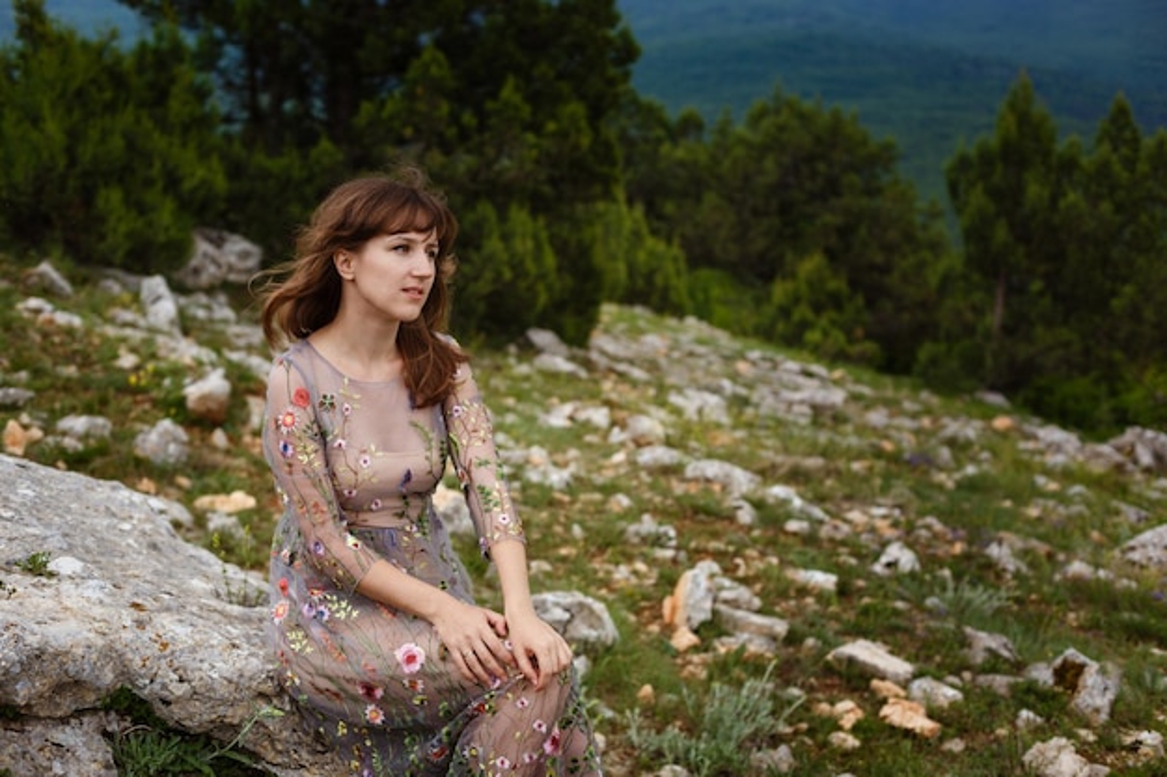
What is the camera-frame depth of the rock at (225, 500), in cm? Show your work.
Edge pixels: (195, 508), (256, 499)
Physical size across the line of sight ≈ 32.7 cm
Apparent size = √((256 - 195)² + (508 - 499)²) = 62 px
Focal length ≈ 990 px
Distance from the camera = focal length × physical size / apparent size = 990 × 32.7 / 62 = 522.1 cm
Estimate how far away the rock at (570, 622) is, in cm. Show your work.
Edge pixels: (546, 591), (608, 646)
Physical size across the line of sight ≈ 36.8 cm
Apparent size = √((608 - 546)² + (646 - 591)²) = 83 px
Distance from the camera = focal length × physical size / apparent size = 990 × 36.8 / 83 = 438.9 cm
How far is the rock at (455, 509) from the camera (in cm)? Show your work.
Edge pixels: (444, 483), (458, 534)
Physical size across the line of sight ≈ 29.6 cm
Apparent size = √((458 - 444)² + (534 - 483)²) = 53 px
Distance from the camera = focal length × physical size / apparent size = 990 × 29.6 / 53 = 552.9 cm
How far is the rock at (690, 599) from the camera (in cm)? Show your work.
Edge pixels: (705, 560), (690, 630)
Physical size across the line of sight ≈ 36.1 cm
Apparent size = √((705 - 690)² + (630 - 560)²) = 72 px
Distance from the camera = focal length × physical size / apparent size = 990 × 36.1 / 72 = 496.4 cm
